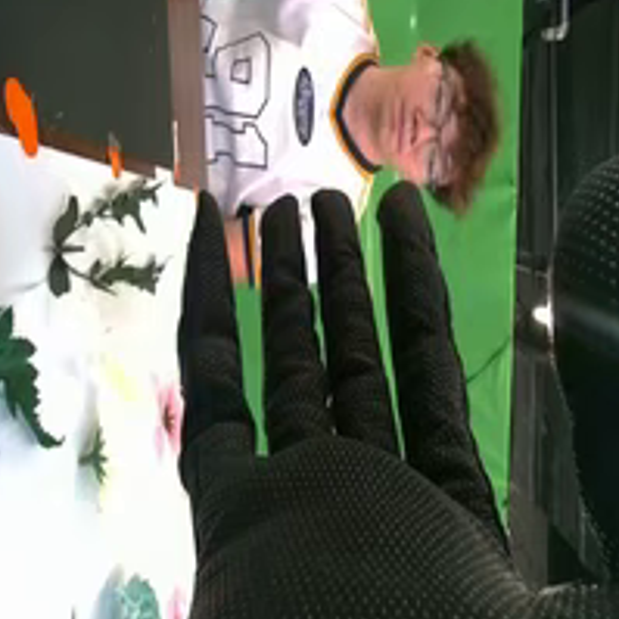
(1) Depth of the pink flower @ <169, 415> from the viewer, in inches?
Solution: That's 13.7 in.
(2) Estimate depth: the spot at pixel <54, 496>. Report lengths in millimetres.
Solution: The depth is 200 mm.
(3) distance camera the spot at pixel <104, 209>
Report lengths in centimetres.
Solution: 25.6 cm.
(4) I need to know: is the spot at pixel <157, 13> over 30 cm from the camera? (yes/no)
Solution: Yes.
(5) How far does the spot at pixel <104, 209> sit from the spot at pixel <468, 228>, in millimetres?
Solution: Close to 1364 mm.
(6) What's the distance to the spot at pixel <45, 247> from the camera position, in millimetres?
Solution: 201 mm from the camera.
